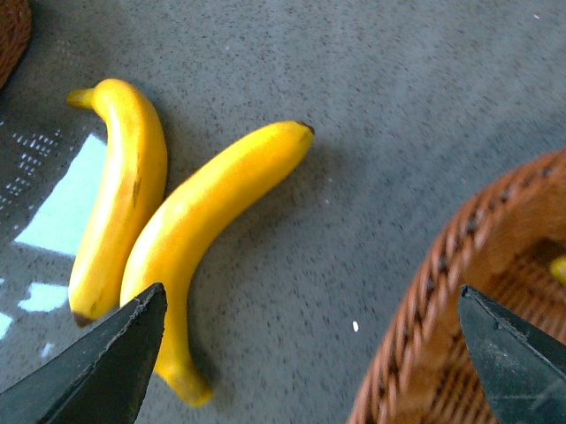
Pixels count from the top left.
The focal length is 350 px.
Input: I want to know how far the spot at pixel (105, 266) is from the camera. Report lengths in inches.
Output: 8.6
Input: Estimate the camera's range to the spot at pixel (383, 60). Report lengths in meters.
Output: 0.274
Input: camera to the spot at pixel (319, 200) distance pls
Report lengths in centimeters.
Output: 24.8
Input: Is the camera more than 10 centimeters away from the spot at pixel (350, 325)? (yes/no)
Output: Yes
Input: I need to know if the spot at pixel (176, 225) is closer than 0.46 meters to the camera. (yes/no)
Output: Yes
